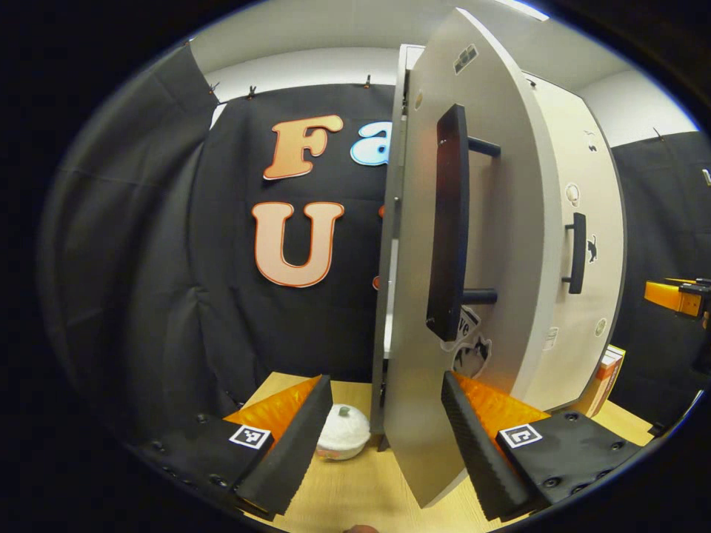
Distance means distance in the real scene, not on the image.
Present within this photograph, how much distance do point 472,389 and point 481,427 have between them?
0.039 metres

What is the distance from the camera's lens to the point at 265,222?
73.0 centimetres

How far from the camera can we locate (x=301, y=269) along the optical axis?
74.5cm

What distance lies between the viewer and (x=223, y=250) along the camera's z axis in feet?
2.390

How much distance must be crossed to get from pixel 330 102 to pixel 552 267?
38.88 inches

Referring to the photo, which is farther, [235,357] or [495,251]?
[235,357]

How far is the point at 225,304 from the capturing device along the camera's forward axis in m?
0.750

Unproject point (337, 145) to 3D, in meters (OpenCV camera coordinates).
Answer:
(-0.074, -0.461, 0.703)

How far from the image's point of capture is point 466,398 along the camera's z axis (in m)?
0.097

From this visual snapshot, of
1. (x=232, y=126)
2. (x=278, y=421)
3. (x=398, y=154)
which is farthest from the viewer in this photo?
(x=232, y=126)

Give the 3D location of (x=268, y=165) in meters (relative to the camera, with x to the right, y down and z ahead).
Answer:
(-0.314, -0.394, 0.718)

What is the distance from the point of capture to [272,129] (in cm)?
71.2

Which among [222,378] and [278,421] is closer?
[278,421]

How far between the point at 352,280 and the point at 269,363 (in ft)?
1.695

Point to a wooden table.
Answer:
(358,504)

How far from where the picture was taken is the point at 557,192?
8.1 cm

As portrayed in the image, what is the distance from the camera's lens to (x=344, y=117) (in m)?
0.712

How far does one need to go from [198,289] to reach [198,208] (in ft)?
1.003
